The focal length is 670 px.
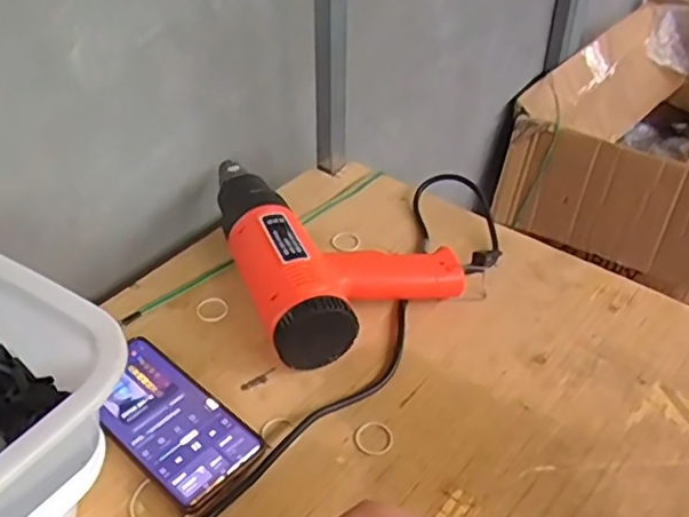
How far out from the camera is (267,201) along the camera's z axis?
646mm

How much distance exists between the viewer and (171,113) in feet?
2.288

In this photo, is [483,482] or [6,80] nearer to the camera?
[483,482]

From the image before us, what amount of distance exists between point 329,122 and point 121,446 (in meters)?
0.435

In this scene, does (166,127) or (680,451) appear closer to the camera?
(680,451)

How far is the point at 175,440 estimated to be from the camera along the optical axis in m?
0.501

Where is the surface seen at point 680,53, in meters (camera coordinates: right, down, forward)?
(0.959, -0.586, 1.963)

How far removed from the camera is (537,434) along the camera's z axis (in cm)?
52.3

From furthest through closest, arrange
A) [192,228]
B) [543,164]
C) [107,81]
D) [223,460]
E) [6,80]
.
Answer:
1. [543,164]
2. [192,228]
3. [107,81]
4. [6,80]
5. [223,460]

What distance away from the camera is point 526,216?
144.5 centimetres

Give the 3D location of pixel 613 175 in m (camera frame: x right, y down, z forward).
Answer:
(0.528, -0.163, 1.345)

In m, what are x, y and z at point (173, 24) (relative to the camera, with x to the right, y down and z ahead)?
(-0.167, -0.228, 0.659)

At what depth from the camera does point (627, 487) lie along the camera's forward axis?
48.5 centimetres

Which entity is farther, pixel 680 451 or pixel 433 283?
pixel 433 283

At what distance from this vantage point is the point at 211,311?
62.4 centimetres

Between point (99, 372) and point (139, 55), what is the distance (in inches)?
14.96

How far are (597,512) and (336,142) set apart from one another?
495 millimetres

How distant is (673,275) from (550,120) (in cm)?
40.5

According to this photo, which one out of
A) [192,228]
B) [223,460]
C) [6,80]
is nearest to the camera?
[223,460]

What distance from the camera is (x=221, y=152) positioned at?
0.775m

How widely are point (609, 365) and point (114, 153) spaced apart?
0.494 m

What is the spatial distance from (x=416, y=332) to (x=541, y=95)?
3.573ft

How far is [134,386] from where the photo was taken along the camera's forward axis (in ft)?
1.772
